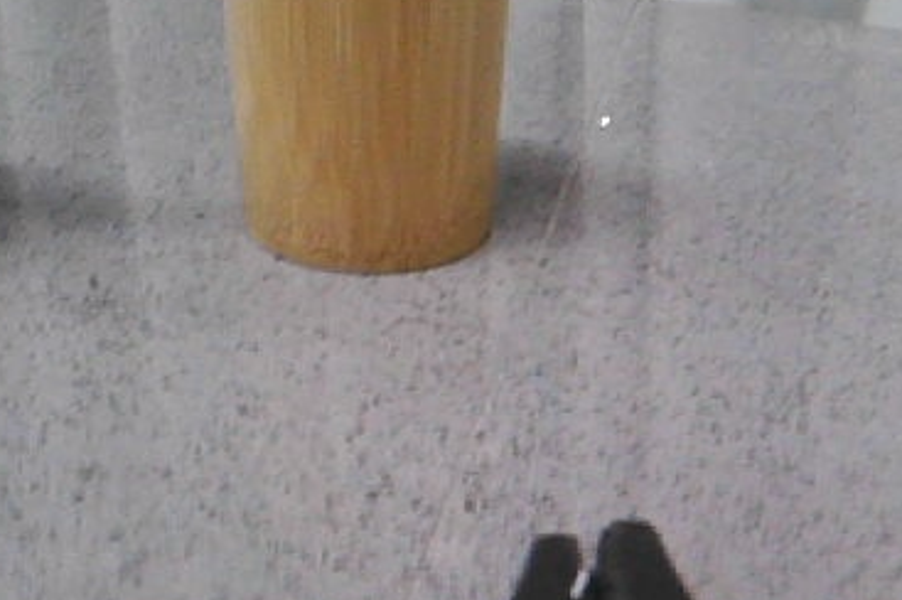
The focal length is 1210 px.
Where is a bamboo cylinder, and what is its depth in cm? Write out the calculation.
Location: (364, 23)
Edge pixels: (227, 27), (505, 27)
Span in the image = 505 - 227 = 278 px
Real span ≈ 7.7 cm
Distance from the camera = focal length × real span / span in the image = 1210 × 7.7 / 278 = 33.5 cm
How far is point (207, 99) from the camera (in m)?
0.470
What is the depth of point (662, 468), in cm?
29.1
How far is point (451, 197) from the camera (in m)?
0.360
